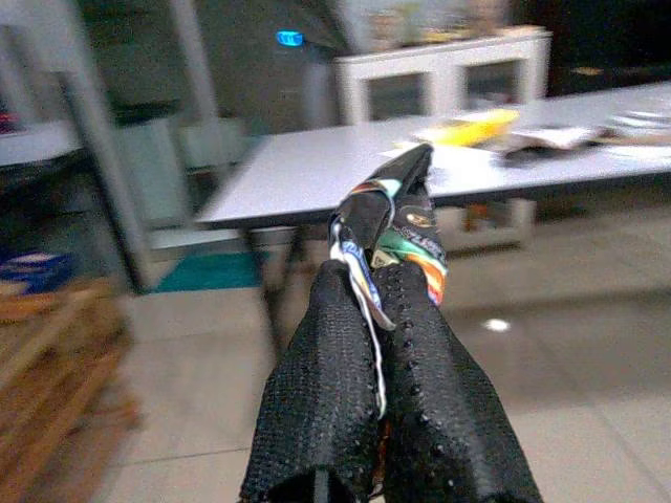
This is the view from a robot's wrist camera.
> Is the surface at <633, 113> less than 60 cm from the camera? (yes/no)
No
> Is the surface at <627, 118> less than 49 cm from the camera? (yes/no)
No
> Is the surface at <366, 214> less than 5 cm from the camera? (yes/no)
No
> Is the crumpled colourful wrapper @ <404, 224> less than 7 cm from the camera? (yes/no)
No
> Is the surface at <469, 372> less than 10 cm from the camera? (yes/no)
Yes
